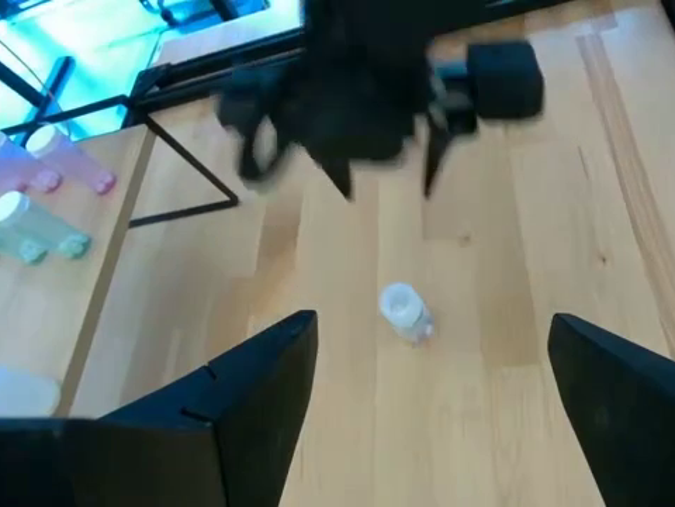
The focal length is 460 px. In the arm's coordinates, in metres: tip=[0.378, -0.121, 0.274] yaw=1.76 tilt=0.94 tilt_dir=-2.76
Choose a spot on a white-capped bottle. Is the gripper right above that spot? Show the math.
White-capped bottle: pixel (18, 216)
Spot straight below the gripper: (506, 478)
Offset right in the picture ~ -0.310 m
Offset up in the picture ~ 0.157 m
Picture right, in the arm's axes = (cos(yaw), sin(yaw)) = (cos(1.76), sin(1.76)) = (-0.188, 0.982)
Picture up, in the arm's axes = (-sin(yaw), cos(yaw)) = (-0.982, -0.188)
Move = offset right * picture right + offset up * picture up = -0.310 * (-0.188, 0.982) + 0.157 * (-0.982, -0.188) = (-0.096, -0.334) m
Goal = tip + move = (0.378, -0.121) + (-0.096, -0.334) = (0.282, -0.455) m
Distance to move = sqrt((-0.096)**2 + (-0.334)**2) = 0.348 m
Lined up (within 0.02 m)? 0.348 >= 0.02, so no
